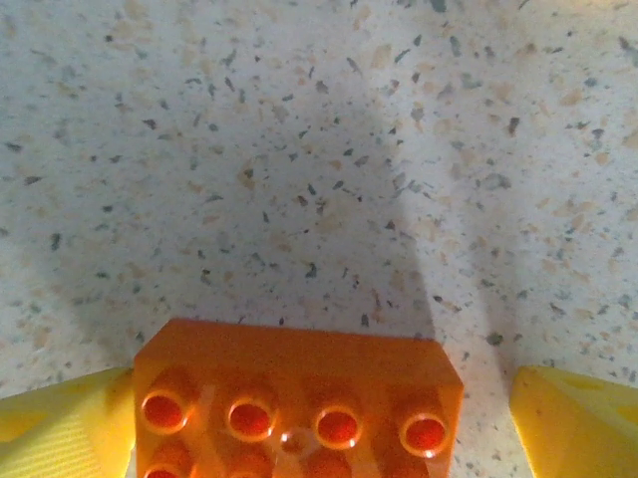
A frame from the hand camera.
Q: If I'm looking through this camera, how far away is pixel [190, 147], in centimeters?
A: About 8.3 centimeters.
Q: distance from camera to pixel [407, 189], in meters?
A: Pixel [407, 189] sits about 0.084 meters away.
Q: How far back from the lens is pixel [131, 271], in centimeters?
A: The depth is 9.0 centimeters.
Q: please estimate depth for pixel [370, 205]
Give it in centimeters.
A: Around 8.5 centimeters.
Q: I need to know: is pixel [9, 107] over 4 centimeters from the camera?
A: yes
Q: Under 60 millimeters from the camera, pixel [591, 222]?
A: no
